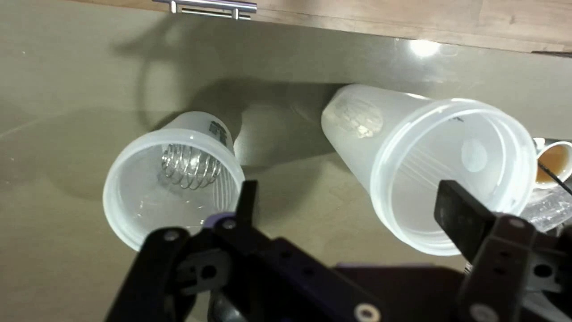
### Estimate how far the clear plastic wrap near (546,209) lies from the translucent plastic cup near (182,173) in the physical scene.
69.5 cm

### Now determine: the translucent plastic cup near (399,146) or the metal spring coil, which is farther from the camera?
The metal spring coil

